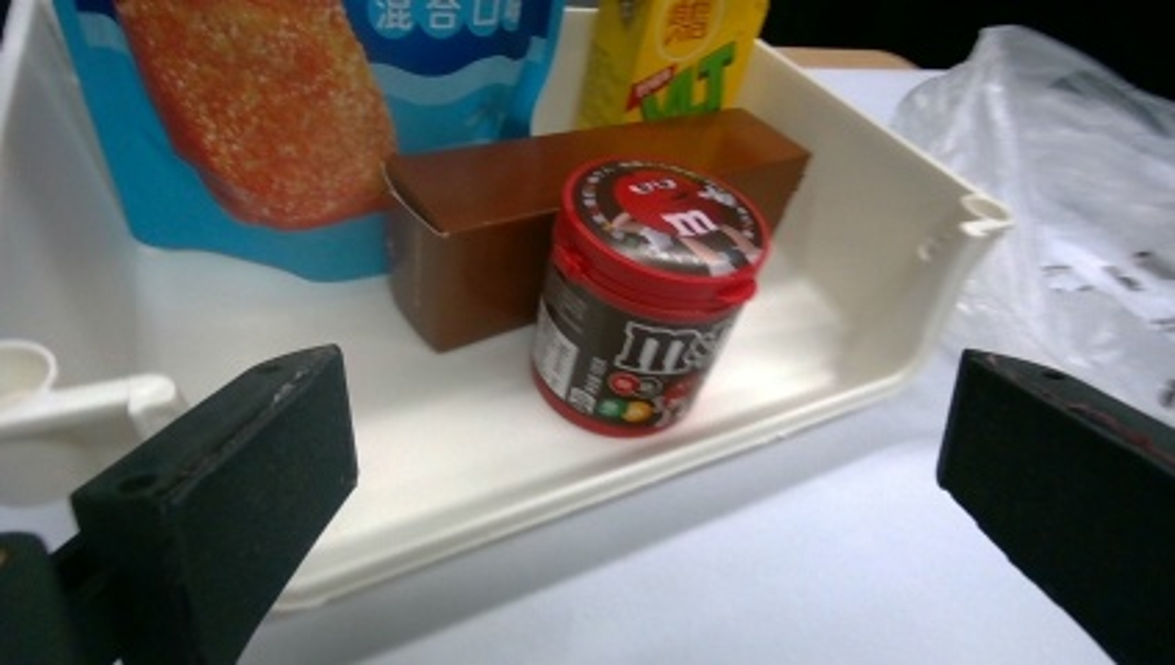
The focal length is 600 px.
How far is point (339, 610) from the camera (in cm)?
15.3
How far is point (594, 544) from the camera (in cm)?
18.0
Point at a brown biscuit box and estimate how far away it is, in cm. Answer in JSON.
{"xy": [478, 192], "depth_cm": 19.9}
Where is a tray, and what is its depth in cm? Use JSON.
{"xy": [478, 464], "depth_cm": 19.2}
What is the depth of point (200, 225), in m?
0.22
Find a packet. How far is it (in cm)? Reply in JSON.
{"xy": [259, 98], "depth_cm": 18.2}
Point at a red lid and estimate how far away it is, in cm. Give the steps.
Position in the image: (666, 231)
Edge pixels: (562, 213), (765, 254)
Span in the image = √((765 - 562)² + (254 - 213)²) = 207 px
Actual span ≈ 6.1 cm
Depth = focal length · actual span / span in the image = 600 · 6.1 / 207 = 17.7 cm
